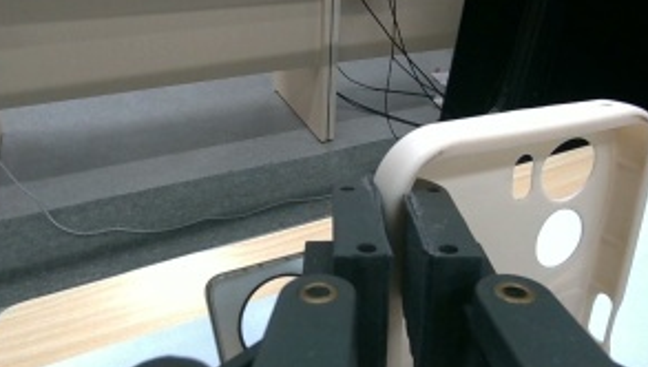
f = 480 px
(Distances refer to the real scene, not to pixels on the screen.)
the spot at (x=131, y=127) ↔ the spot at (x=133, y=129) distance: 3 centimetres
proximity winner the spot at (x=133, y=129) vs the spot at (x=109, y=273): the spot at (x=109, y=273)
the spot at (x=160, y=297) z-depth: 44 centimetres
